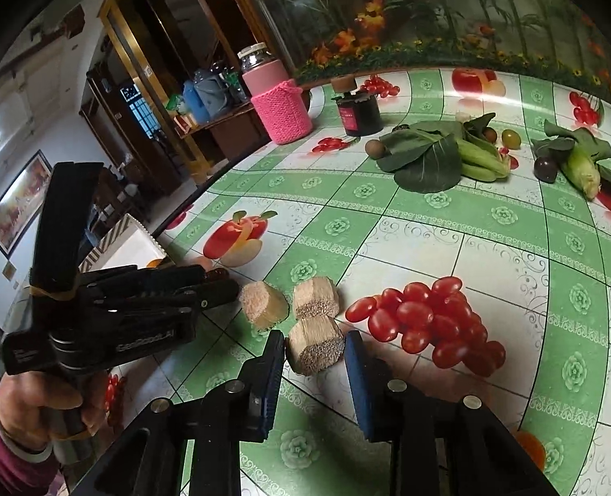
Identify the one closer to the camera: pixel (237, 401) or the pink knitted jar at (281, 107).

pixel (237, 401)

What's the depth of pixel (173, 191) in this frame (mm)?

3369 mm

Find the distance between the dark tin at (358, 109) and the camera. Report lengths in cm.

30 cm

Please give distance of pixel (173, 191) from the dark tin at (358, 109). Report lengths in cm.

375 cm

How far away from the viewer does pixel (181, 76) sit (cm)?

154 cm

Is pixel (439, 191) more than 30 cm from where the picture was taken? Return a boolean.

false

